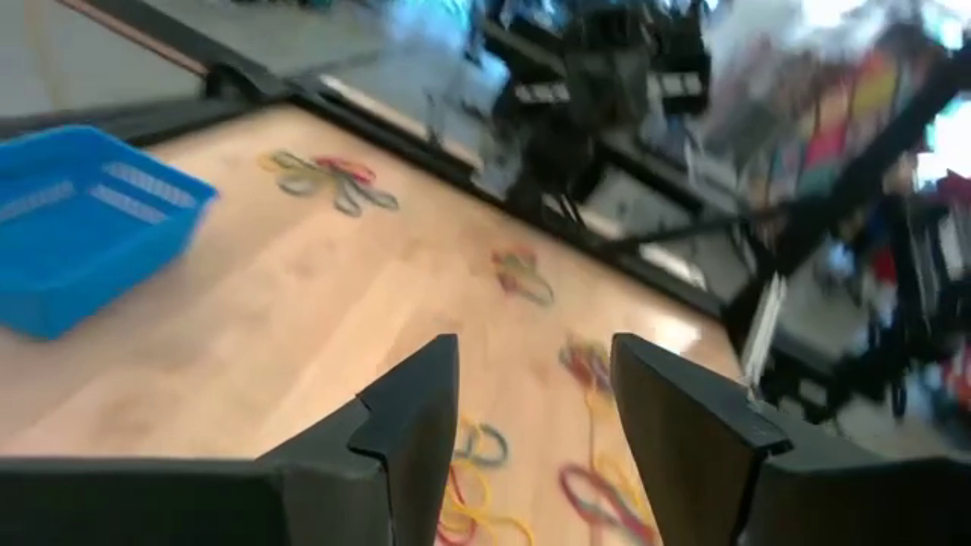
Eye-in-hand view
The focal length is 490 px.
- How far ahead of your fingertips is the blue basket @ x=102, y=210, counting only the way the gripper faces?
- 27.0 cm
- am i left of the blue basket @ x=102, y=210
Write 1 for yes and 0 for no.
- 0
